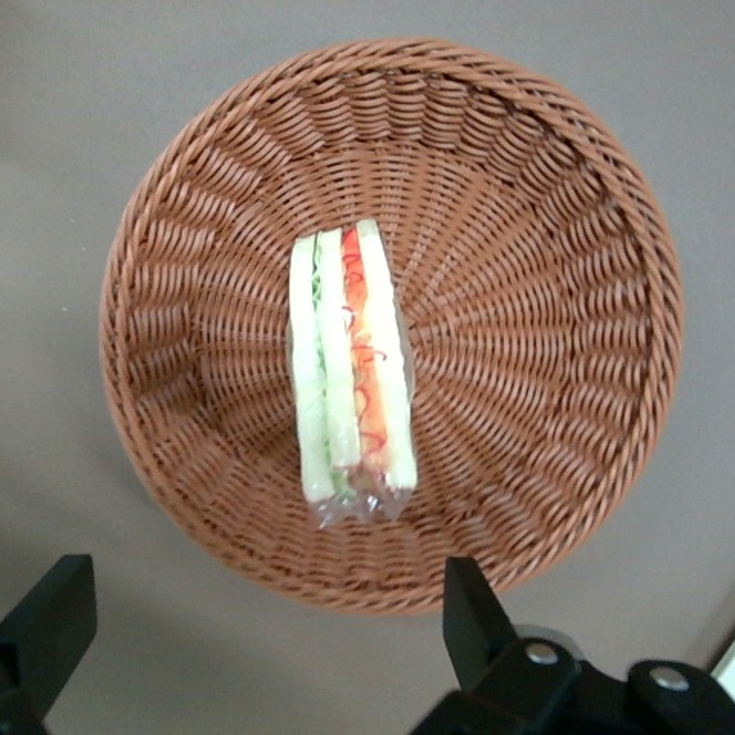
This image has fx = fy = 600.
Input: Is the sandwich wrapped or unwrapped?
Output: Wrapped in clear plastic
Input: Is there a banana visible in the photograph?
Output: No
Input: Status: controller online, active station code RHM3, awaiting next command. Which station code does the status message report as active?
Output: RHM3
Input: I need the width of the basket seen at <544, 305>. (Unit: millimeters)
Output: 289mm.
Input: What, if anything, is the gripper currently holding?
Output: Nothing
